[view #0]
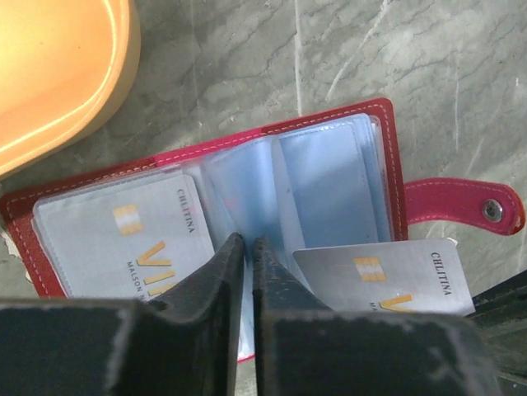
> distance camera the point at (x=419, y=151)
Around 16.4 centimeters.
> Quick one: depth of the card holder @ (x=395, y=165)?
Around 15.9 centimeters.
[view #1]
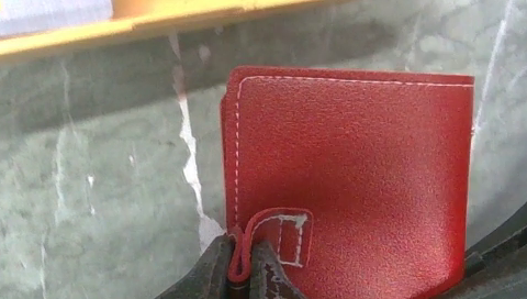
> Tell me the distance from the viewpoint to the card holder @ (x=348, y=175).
Around 14.5 centimeters.
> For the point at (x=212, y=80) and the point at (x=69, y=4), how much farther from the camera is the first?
Around 4.7 centimeters.
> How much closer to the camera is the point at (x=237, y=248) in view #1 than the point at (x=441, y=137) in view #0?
3.1 centimeters.
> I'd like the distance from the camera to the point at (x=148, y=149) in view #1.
Around 14.8 centimeters.
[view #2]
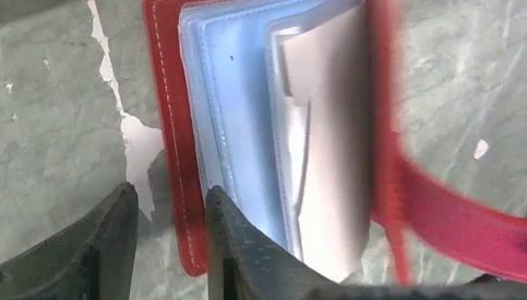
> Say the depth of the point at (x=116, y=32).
Around 14.8 centimeters.
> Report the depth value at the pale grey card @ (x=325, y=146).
Around 17.3 centimeters.
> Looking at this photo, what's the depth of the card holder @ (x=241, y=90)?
Around 15.9 centimeters.
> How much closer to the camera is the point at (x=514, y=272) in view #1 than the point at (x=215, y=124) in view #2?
2.6 centimeters.
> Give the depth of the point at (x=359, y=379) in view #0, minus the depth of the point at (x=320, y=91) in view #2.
-13.7 centimeters.
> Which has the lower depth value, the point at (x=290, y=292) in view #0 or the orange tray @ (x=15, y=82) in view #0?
The point at (x=290, y=292) in view #0.
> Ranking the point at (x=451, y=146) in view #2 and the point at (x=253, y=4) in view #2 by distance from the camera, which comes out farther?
The point at (x=451, y=146) in view #2.
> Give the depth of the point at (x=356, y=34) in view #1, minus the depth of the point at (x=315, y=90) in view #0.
2.5 centimeters.
